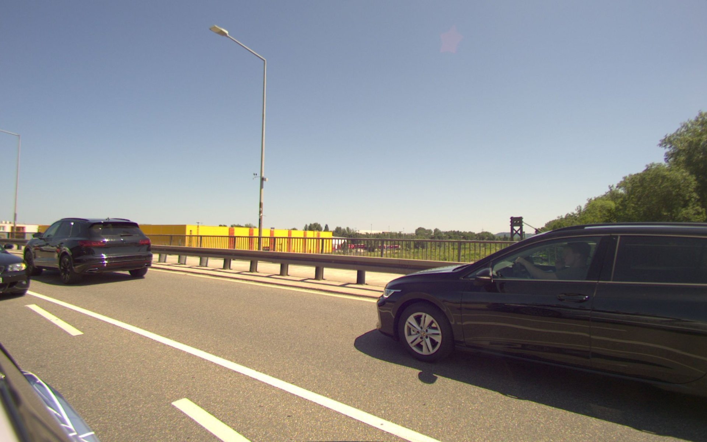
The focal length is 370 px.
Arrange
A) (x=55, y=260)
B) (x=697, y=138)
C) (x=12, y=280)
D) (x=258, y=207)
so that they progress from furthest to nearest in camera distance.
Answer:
(x=697, y=138)
(x=258, y=207)
(x=55, y=260)
(x=12, y=280)

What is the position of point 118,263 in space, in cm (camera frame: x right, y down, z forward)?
(-566, 106, 904)

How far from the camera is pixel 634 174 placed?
7176cm

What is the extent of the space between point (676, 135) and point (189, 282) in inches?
3692

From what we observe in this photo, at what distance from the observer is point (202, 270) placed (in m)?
11.9

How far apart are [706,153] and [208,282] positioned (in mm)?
86433

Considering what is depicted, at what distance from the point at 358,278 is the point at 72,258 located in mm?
7068

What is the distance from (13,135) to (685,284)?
39.2 metres

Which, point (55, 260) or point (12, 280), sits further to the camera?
point (55, 260)

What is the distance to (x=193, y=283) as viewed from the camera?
31.7 feet

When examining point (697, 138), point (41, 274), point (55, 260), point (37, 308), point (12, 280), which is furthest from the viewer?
point (697, 138)

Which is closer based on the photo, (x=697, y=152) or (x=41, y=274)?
(x=41, y=274)

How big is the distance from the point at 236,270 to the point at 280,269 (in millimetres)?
1385

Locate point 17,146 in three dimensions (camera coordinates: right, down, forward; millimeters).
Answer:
(-25990, -5589, 28884)

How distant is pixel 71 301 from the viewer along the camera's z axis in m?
7.23

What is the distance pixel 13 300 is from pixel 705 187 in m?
90.0

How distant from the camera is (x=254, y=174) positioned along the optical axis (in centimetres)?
1567

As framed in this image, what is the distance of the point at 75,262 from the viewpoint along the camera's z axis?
356 inches

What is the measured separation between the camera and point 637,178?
7067 centimetres

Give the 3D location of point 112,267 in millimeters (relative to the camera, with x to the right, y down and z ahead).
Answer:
(-5817, 1138, 9062)

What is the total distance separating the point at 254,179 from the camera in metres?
15.6

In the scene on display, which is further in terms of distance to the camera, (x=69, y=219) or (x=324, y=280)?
(x=69, y=219)

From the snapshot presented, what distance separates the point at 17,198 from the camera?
1135 inches
